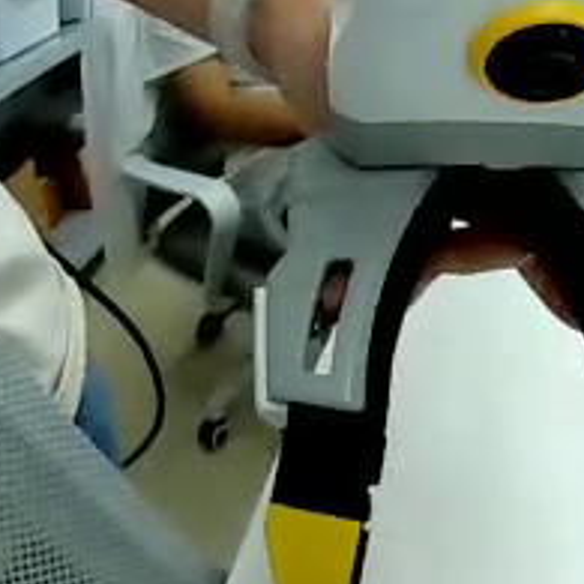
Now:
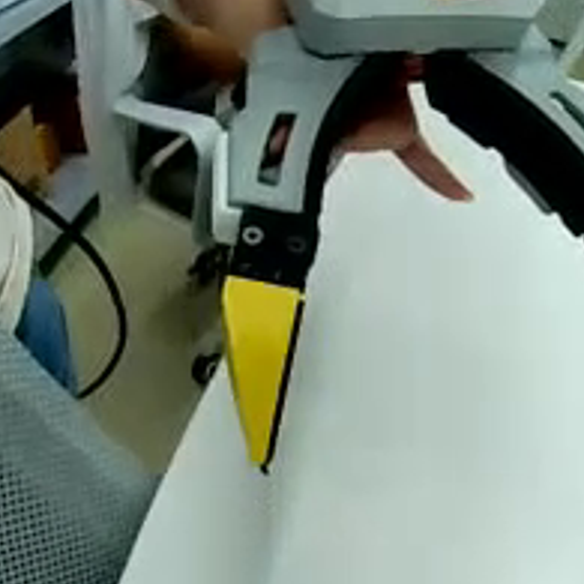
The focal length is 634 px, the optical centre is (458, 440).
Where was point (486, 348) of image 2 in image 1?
[543, 437]
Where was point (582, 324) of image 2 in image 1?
out of view
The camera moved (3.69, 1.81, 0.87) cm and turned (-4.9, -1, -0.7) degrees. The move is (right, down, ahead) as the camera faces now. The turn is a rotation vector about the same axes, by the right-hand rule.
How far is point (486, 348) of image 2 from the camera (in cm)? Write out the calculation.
Match in image 1: (543, 437)
Lens distortion: small
Without the rotation = (543, 437) rotated by (4.9, 1, 0.7) degrees = (555, 384)
Disparity in x = 555 - 486 = 69 px
Pixels from centre = 555 - 458 = 97 px
Depth = (focal length × move right - pixels from centre × move ahead) / disparity = (634 × 3.69 - 97 × 0.87) / 69 = (2339.46 - 84.39) / 69 = 2255.07 / 69 = 32.7 cm
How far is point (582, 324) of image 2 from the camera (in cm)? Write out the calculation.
Match in image 1: out of view, so can't triangulate
Estimated depth ≈ 34.3 cm
